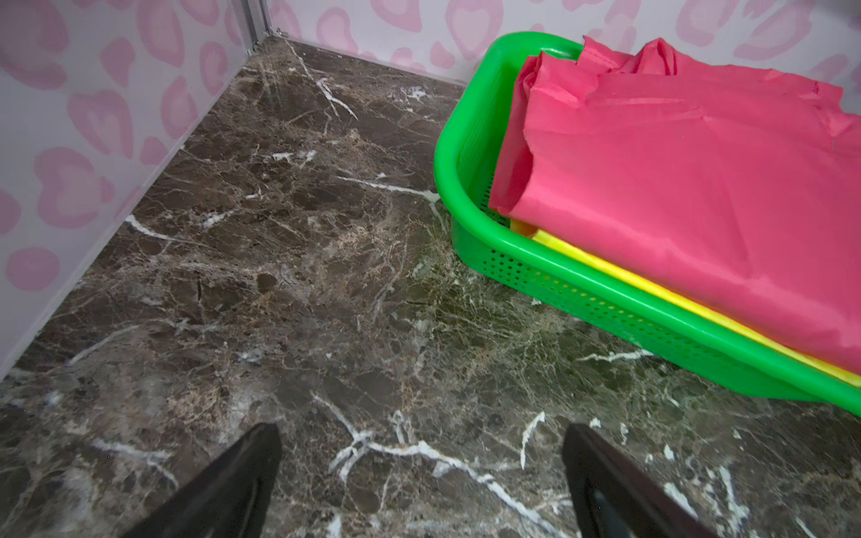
Query: How far left or right of the fingertips is the yellow folded sheet @ (648,287)? Roughly is fine. Answer in a sentence.
Result: Relative to the jaws, the side-to-side position of the yellow folded sheet @ (648,287) is 141mm right.
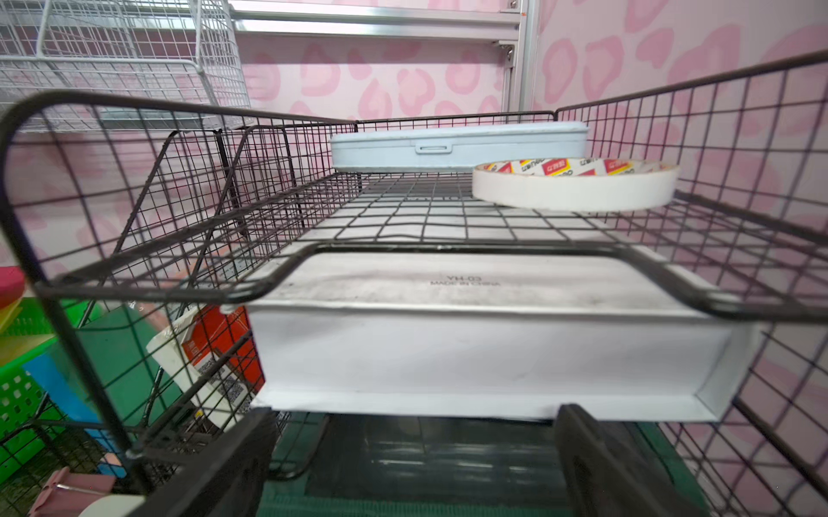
Query: How far left or right of the fingertips is the white box @ (471,358)? Roughly is fine. Answer in a sentence.
Result: Relative to the jaws, the side-to-side position of the white box @ (471,358) is 21mm right.
